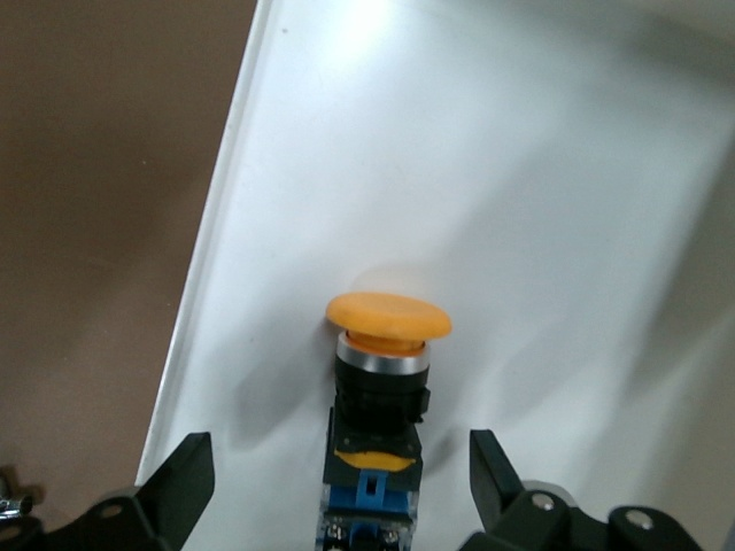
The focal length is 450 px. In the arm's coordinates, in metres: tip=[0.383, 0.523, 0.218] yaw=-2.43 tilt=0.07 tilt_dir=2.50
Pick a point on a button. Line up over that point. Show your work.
Button: at (384, 396)
Going straight down, the gripper lands at: (340, 438)
Offset right in the picture ≈ 0.017 m
Offset up in the picture ≈ 0.016 m
Picture right, in the arm's axes = (cos(yaw), sin(yaw)) = (cos(-2.43), sin(-2.43)) = (-0.757, -0.653)
Picture up, in the arm's axes = (-sin(yaw), cos(yaw)) = (0.653, -0.757)
Move = offset right · picture right + offset up · picture up = 0.017 · (-0.757, -0.653) + 0.016 · (0.653, -0.757) = (-0.002, -0.023) m
Goal = tip + move = (0.383, 0.523) + (-0.002, -0.023) = (0.381, 0.500) m
Distance to move = √((-0.002)² + (-0.023)²) = 0.023 m
Lined up already (within 0.02 m)? 0.023 ≥ 0.02, so no
